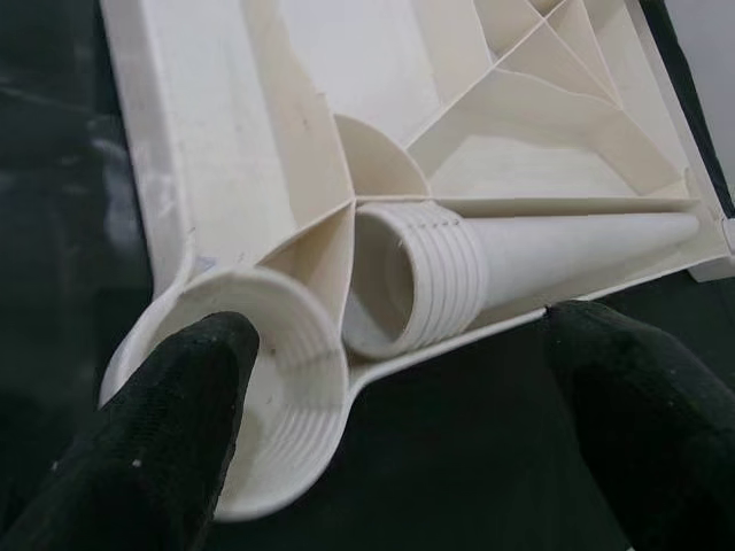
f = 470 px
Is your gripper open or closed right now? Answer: My gripper is open, with its two fingers spread apart.
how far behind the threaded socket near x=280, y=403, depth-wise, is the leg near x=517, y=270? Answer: The depth of the leg near x=517, y=270 exceeds that of the threaded socket near x=280, y=403 by 42 millimetres.
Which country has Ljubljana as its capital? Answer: Slovenia
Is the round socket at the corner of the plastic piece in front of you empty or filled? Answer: The round corner socket is empty.
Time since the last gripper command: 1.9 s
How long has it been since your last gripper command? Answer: It has been 1.9 seconds since my last gripper command.
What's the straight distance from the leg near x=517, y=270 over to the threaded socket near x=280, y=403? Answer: The segment joining the leg near x=517, y=270 and the threaded socket near x=280, y=403 has a length of 96 millimetres.
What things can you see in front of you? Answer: A ribbed white plastic panel with a round corner socket, a tapered ridged tube, a dark surface, and two black gripper fingers
